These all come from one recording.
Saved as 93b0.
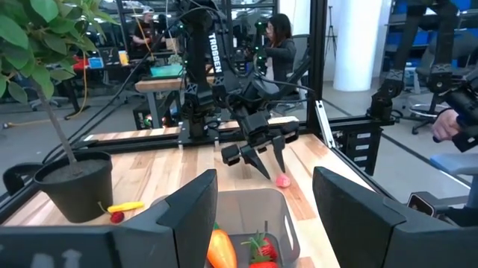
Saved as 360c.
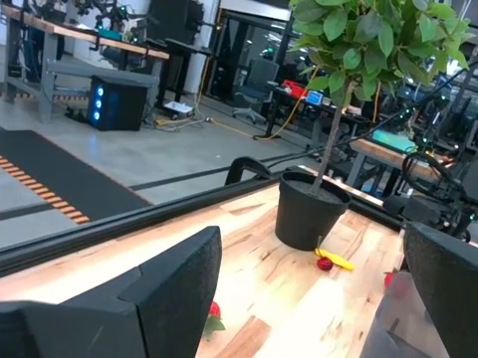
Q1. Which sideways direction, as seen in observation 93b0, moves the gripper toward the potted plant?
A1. Left

